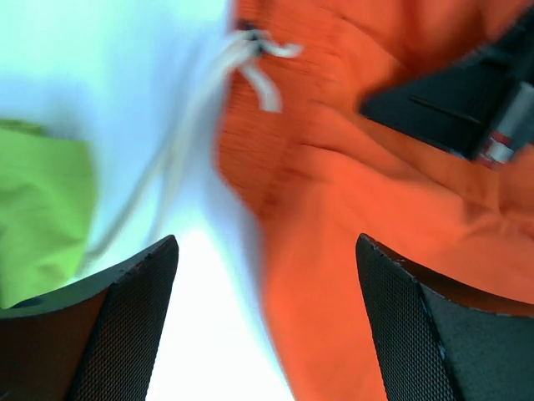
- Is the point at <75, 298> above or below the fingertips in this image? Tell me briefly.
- In the image, the point at <75, 298> is below the fingertips.
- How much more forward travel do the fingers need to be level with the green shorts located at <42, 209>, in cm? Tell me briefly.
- 3.0 cm.
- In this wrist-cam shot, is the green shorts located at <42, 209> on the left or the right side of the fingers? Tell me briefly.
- Left, no doubt.
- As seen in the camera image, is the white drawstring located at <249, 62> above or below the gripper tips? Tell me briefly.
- The white drawstring located at <249, 62> appears above the gripper tips in the camera image.
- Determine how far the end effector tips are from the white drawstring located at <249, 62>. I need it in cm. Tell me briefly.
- Around 12.5 cm, I'd say.
